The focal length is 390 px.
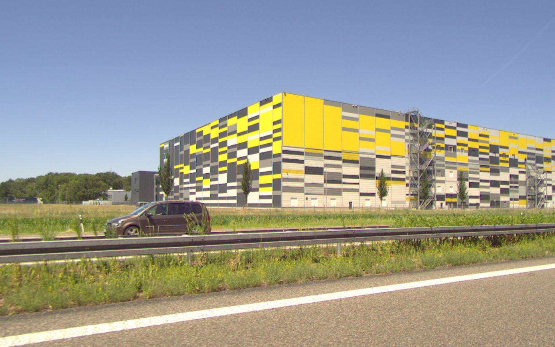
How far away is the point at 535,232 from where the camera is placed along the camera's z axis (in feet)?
47.2

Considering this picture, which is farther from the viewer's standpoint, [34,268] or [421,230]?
[421,230]

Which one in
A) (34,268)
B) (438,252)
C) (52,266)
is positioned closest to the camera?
(34,268)

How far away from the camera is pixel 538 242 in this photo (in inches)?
487

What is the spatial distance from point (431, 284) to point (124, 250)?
5.37 m

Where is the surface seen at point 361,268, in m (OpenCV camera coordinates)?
(1.68, 1.84, 8.00)

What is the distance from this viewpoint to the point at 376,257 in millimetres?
9753

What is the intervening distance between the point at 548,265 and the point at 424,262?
2.85 meters

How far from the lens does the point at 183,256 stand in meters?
7.99

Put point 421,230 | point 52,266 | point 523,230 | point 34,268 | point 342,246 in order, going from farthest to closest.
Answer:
point 523,230 → point 421,230 → point 342,246 → point 52,266 → point 34,268

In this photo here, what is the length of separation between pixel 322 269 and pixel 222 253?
298 centimetres

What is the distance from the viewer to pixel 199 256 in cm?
824

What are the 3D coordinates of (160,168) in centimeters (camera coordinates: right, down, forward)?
(-1890, -76, 6210)

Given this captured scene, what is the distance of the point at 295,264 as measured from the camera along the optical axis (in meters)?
7.96

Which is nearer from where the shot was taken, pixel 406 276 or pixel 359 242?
pixel 406 276

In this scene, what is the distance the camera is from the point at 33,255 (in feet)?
19.5

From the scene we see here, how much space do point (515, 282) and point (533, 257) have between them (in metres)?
3.89

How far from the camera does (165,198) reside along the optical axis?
6218 cm

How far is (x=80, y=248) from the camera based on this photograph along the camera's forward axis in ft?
21.0

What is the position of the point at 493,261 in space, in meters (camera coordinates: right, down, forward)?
(5.05, 1.99, 9.61)

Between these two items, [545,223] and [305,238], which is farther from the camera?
[545,223]

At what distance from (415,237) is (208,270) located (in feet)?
22.4

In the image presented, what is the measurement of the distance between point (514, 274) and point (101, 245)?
7923 millimetres
